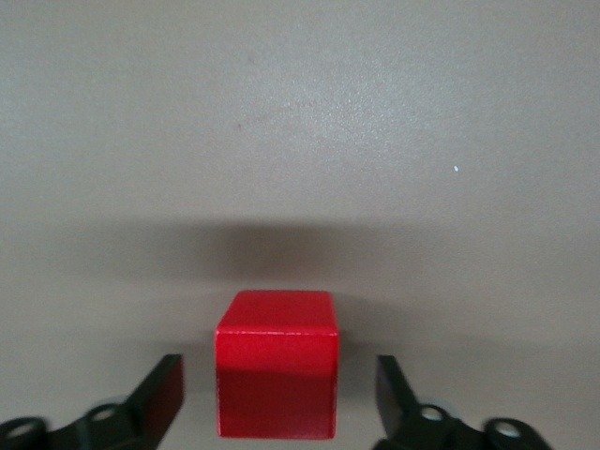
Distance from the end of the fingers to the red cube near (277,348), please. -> Distance is 3.0 cm.
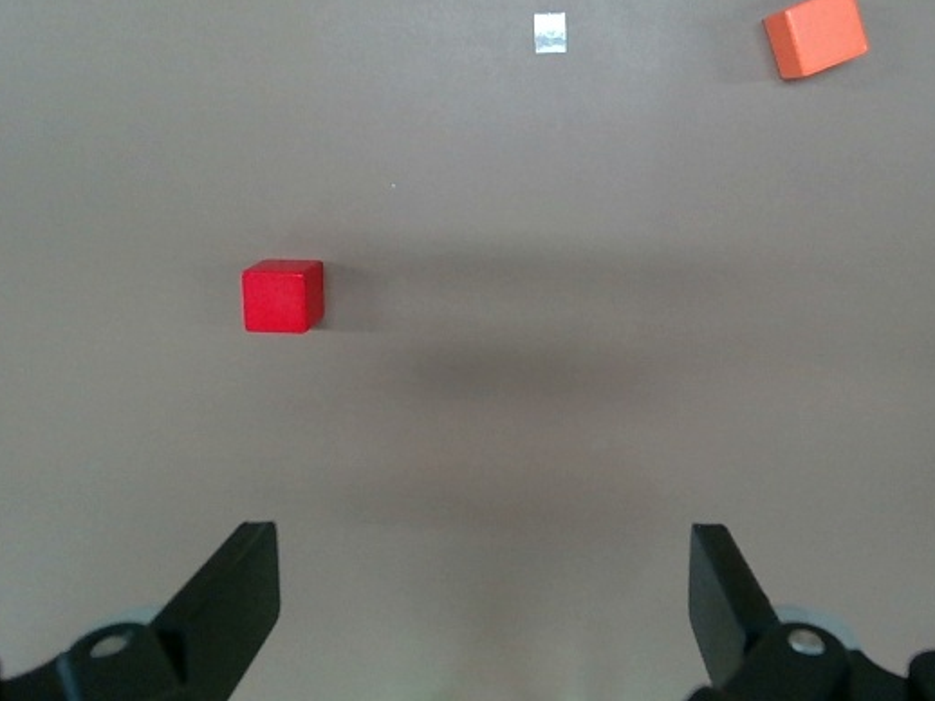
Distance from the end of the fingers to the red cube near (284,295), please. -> Distance is 41.5 cm.
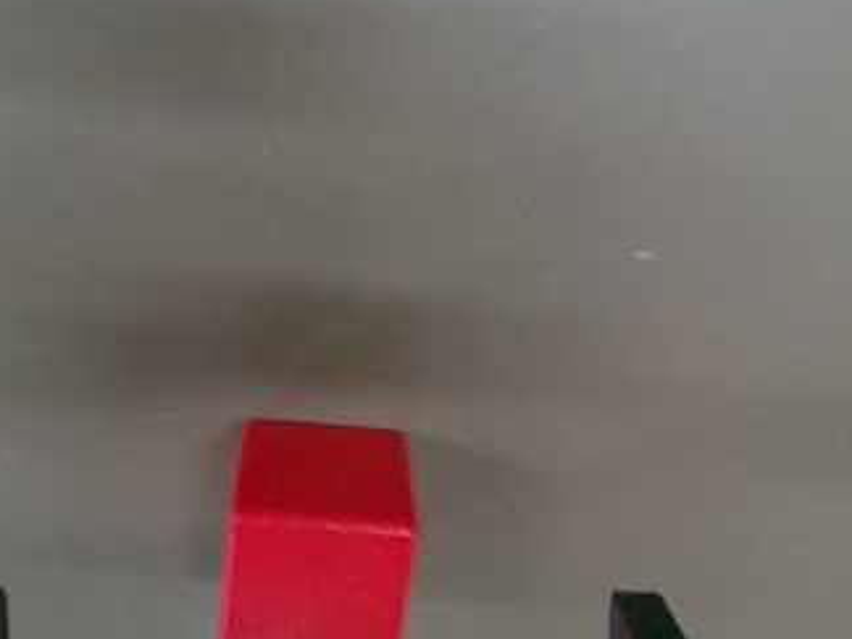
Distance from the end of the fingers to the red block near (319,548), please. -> Distance is 10.2 cm.
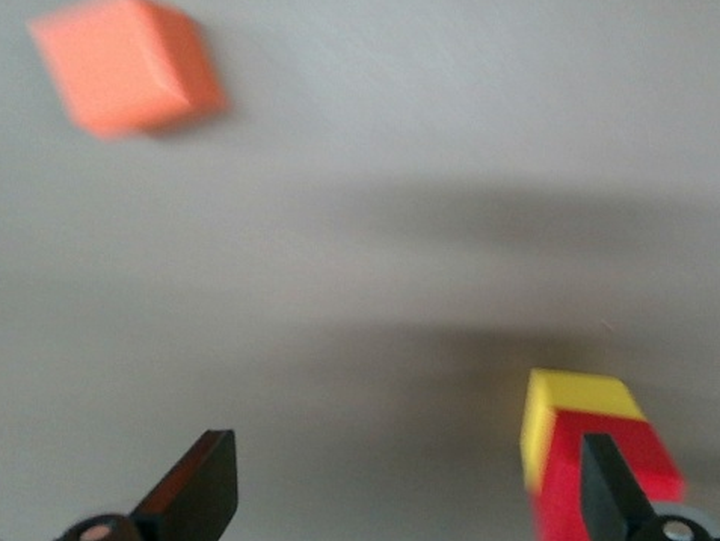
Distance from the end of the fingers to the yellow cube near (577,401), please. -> Distance is 15.8 cm.
